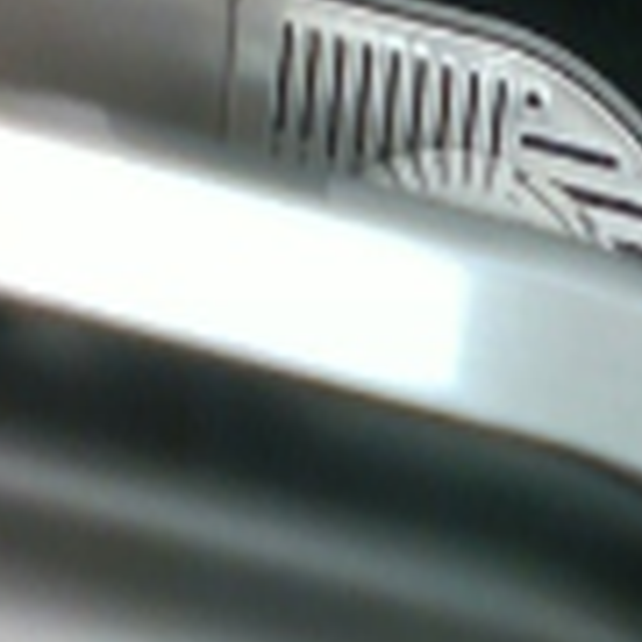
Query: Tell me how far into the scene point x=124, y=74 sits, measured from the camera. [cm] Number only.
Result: 27.8
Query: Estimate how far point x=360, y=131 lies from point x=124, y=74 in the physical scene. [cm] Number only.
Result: 10.6
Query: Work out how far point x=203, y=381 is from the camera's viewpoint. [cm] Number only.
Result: 10.9
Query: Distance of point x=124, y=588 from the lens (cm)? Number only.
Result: 9.7
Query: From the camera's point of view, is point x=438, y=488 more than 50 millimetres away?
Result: Yes.
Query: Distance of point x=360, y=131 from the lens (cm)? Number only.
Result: 37.7
